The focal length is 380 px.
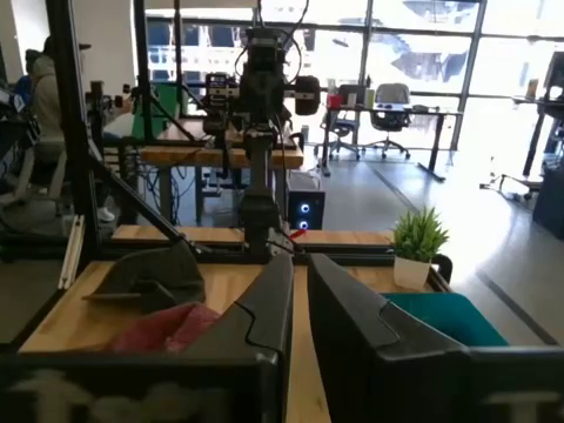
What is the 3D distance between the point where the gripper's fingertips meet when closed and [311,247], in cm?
76.4

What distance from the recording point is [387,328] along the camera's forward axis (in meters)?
0.065

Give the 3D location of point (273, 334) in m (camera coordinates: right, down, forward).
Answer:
(-0.001, 0.020, 0.063)

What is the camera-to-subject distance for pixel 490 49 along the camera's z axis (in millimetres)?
3941

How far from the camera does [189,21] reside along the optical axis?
11.389 feet

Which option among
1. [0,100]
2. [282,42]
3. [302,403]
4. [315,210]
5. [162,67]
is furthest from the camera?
[162,67]

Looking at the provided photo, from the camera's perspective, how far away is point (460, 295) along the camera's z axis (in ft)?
2.020

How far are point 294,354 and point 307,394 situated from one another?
0.075 m

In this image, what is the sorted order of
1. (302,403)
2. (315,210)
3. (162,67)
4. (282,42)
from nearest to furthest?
(302,403) → (282,42) → (315,210) → (162,67)

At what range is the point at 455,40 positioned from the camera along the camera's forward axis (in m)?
3.871

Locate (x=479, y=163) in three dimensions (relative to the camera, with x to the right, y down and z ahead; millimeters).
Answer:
(2219, -534, 4322)

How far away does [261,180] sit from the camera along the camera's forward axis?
0.774 m

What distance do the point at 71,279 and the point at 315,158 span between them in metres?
3.477

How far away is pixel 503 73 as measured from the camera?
4.034 metres

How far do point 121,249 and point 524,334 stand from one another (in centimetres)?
197.0

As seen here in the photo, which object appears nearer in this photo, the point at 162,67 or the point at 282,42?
the point at 282,42

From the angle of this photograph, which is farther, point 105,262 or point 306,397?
point 105,262

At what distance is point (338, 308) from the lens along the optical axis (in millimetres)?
77

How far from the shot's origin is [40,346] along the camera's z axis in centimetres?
57.4

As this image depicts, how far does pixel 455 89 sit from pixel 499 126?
26.75 inches

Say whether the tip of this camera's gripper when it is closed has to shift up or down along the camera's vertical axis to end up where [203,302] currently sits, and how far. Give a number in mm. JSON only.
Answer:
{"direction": "down", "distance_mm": 149}

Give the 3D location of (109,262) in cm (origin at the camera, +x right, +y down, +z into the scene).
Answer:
(-36.9, 10.9, 80.4)

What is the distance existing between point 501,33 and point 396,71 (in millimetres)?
1109

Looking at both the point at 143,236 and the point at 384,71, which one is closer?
the point at 143,236

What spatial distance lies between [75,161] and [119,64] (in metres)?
3.025

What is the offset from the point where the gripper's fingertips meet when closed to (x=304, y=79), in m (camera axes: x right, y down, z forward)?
(0.029, -0.231, 0.504)

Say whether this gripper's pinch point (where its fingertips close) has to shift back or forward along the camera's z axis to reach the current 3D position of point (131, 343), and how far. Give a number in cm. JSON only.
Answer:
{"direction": "forward", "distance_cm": 44.9}
